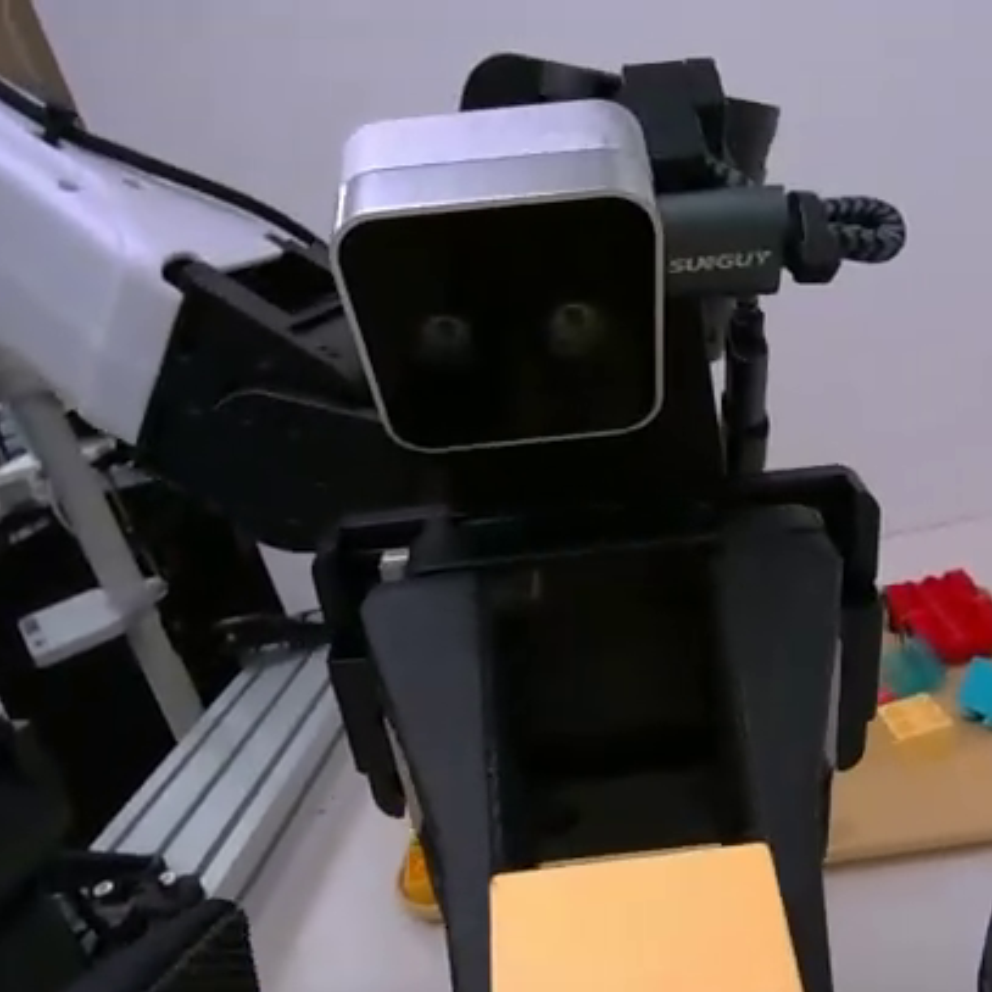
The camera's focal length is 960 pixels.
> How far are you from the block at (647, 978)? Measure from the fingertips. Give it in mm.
6
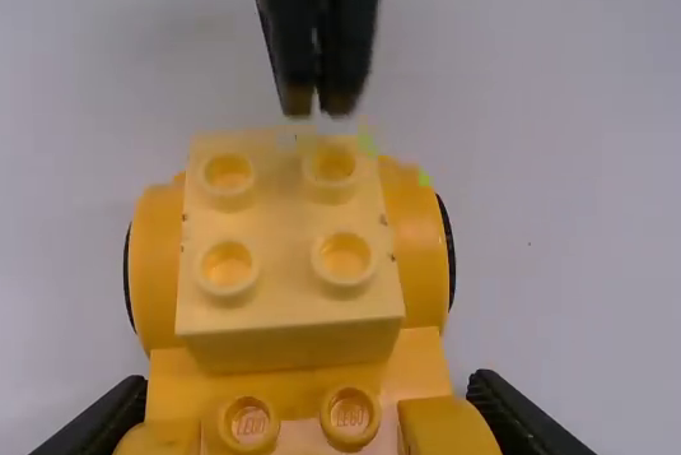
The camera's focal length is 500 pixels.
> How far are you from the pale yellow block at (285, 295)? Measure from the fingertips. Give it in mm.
35
